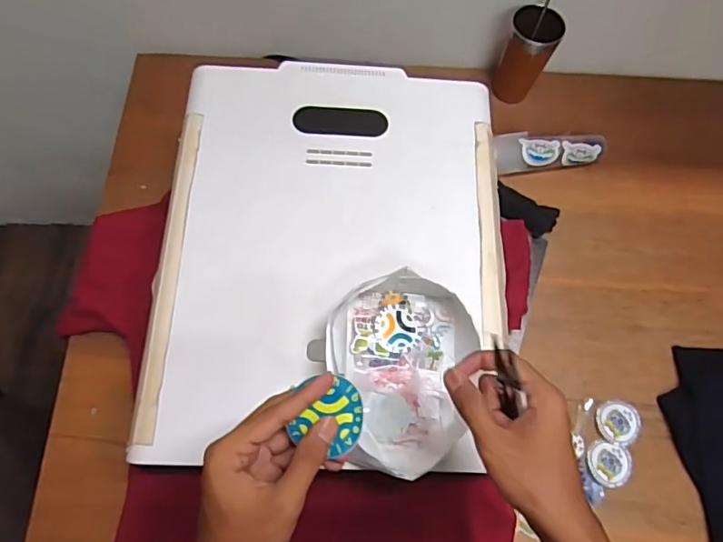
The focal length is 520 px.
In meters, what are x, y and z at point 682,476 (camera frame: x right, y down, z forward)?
(0.435, 0.278, 0.705)

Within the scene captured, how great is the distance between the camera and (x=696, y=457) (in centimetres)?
69.9

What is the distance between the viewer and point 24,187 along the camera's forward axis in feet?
5.524

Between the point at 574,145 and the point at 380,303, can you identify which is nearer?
the point at 380,303

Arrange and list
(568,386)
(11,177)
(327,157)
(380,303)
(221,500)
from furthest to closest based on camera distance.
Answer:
(11,177), (568,386), (327,157), (380,303), (221,500)

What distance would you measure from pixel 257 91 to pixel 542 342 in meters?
0.542

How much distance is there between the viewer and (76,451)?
67.1 centimetres

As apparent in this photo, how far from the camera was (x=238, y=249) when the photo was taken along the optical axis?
0.612 metres

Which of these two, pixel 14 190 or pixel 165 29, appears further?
pixel 14 190

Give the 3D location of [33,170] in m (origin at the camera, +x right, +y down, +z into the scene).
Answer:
(-1.060, -0.324, 1.680)

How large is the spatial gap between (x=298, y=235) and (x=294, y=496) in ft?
1.124

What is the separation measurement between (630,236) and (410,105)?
0.453m

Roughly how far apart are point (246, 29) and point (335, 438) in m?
0.891

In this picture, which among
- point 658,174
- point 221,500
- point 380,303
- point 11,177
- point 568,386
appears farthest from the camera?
point 11,177

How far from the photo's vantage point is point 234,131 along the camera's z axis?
0.666m

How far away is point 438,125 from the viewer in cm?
68.6

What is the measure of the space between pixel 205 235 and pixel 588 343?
0.553 metres

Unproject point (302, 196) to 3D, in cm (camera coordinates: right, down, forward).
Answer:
(-7.4, -9.2, 64.7)

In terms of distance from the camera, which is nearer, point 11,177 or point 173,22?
point 173,22

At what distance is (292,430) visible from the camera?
383mm

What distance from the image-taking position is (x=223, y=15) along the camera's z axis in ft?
3.266

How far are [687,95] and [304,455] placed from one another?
1001 millimetres

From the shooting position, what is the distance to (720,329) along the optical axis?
778 millimetres
